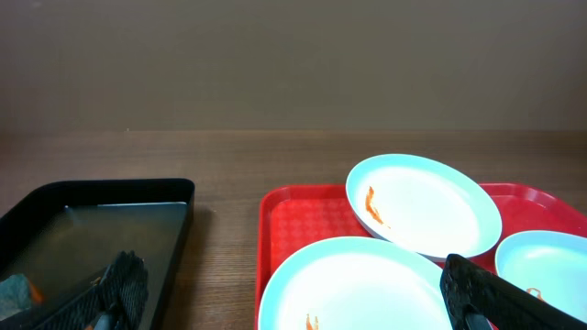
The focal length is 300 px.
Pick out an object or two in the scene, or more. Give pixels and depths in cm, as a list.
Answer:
- plain grey-brown wall (293, 64): 55.8 cm

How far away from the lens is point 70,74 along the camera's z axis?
0.541 metres

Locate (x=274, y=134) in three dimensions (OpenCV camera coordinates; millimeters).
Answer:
(-39, -64, 599)

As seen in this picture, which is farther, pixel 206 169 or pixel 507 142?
pixel 507 142

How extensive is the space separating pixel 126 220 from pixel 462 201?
0.426m

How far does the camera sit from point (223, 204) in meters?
0.396

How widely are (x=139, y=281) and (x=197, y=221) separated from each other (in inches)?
11.13

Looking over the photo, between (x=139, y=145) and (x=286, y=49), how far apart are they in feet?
1.053

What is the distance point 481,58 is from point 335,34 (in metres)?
0.296

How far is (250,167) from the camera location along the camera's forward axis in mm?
484

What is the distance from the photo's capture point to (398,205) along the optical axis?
0.390 m

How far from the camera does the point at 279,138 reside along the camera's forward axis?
583mm

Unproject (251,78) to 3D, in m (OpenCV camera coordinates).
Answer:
(-0.081, -0.167, 0.566)

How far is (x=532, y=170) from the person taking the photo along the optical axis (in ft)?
1.664

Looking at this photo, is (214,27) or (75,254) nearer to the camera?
(75,254)

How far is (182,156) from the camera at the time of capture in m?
0.511

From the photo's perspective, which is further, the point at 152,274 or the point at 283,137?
the point at 283,137

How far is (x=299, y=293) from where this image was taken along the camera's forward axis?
0.272 meters
